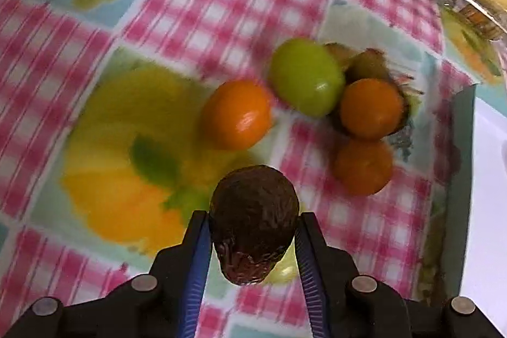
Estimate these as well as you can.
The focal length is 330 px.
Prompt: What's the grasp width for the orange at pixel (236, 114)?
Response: 36 mm, roughly.

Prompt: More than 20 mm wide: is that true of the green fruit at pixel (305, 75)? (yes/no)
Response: yes

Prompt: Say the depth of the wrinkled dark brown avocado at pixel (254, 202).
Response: About 103 mm.

